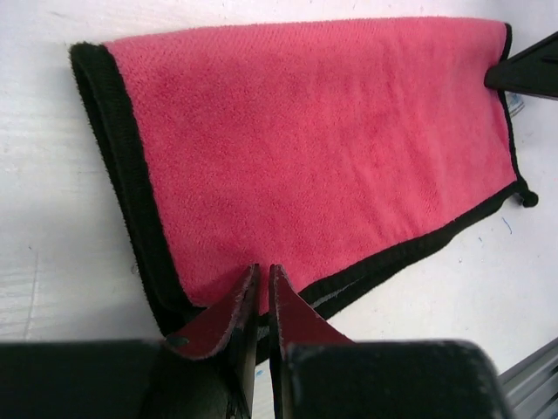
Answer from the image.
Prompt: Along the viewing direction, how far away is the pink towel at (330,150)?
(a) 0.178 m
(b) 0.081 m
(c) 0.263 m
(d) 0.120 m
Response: (a) 0.178 m

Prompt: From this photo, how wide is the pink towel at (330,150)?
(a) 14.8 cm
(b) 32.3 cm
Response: (a) 14.8 cm

